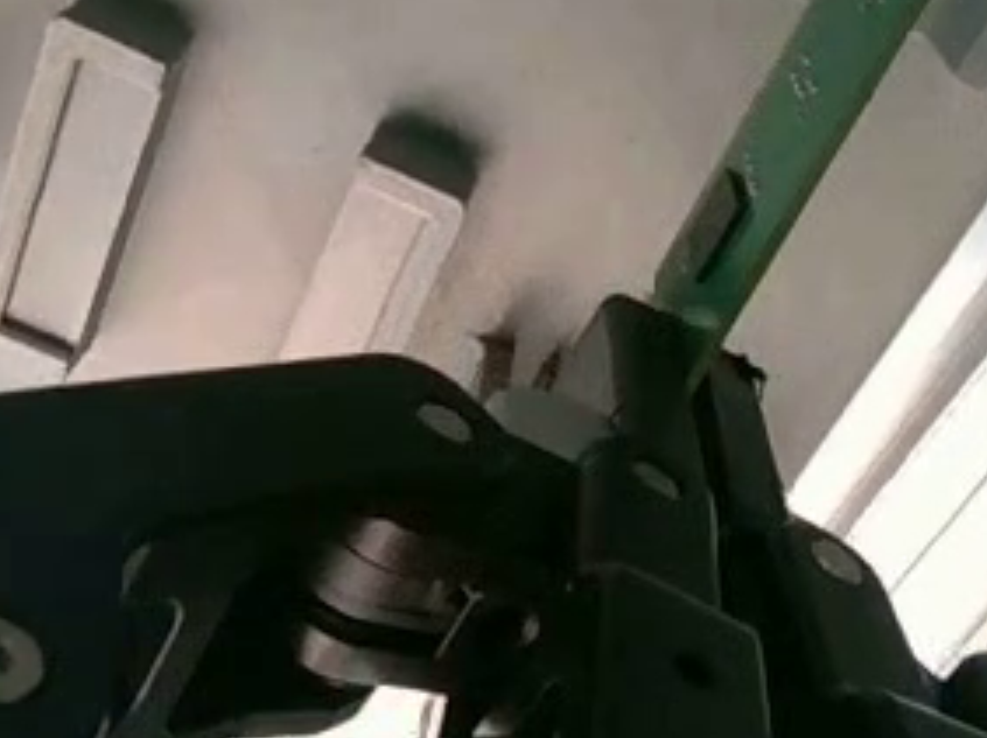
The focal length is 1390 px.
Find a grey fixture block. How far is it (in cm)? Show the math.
Pixel: (92, 120)
Edges: (12, 156), (139, 194)
Size in the image = sqrt((139 - 12)^2 + (194 - 156)^2) = 133 px
Real size: about 1.9 cm
Depth = focal length * real size / size in the image = 1390 * 1.9 / 133 = 19.9 cm
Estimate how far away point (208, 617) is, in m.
0.102
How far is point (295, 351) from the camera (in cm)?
22.3
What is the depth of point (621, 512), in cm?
11.5
